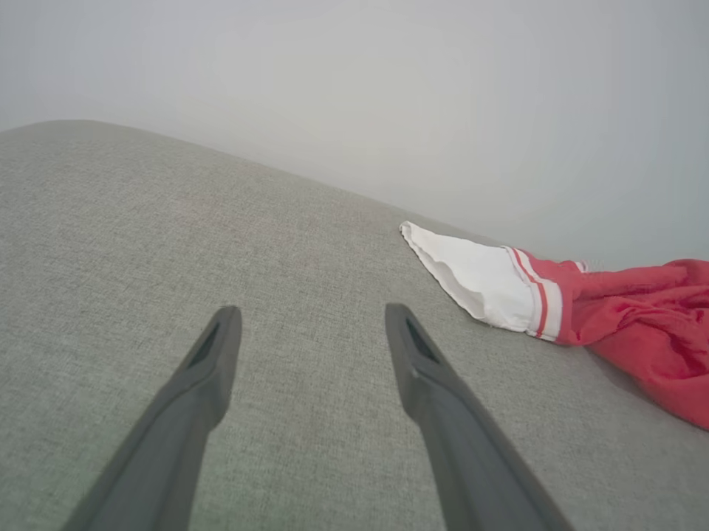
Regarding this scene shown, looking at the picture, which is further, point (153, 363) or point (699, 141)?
point (699, 141)

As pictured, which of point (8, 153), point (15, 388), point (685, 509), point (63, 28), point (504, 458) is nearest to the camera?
point (504, 458)

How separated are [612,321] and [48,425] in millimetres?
341

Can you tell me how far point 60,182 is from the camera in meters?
0.261

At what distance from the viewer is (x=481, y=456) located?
0.065 m

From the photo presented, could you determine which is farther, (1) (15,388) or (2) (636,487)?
(2) (636,487)

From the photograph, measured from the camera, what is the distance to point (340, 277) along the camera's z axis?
0.262 meters

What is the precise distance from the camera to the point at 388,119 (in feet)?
1.565

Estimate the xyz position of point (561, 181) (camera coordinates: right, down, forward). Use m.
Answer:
(0.289, -0.118, 0.533)

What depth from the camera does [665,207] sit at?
1.849 feet

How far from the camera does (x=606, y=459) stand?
8.42 inches

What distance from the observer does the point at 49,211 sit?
0.755 ft

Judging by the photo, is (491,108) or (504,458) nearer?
(504,458)

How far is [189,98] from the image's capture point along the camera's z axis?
45.8cm

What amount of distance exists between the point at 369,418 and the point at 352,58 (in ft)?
1.351

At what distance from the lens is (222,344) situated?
0.276ft

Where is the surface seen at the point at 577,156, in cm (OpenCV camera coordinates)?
(30.2, -14.8, 51.4)

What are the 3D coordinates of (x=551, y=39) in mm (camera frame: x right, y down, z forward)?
(230, -266, 434)

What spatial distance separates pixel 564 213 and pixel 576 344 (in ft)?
1.138

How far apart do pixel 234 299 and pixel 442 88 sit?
1.270 ft

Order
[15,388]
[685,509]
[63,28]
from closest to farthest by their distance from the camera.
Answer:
1. [15,388]
2. [685,509]
3. [63,28]

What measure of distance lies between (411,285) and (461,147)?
0.979 ft

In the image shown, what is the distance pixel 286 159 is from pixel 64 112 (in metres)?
0.328
